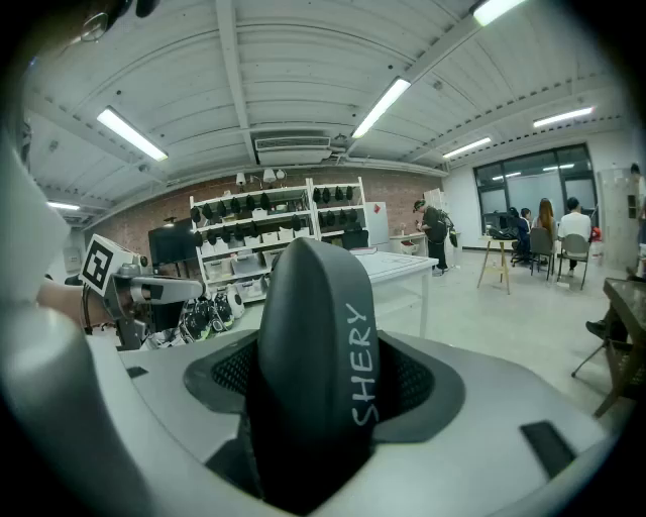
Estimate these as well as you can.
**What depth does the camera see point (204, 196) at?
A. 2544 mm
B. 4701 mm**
A

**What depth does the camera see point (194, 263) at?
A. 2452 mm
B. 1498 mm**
A

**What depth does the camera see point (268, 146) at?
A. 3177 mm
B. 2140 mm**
B

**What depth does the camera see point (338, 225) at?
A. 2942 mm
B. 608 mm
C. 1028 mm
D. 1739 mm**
A

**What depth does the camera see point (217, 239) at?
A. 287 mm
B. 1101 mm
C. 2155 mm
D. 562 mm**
C

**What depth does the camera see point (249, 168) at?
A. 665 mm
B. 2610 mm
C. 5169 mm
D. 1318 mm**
B

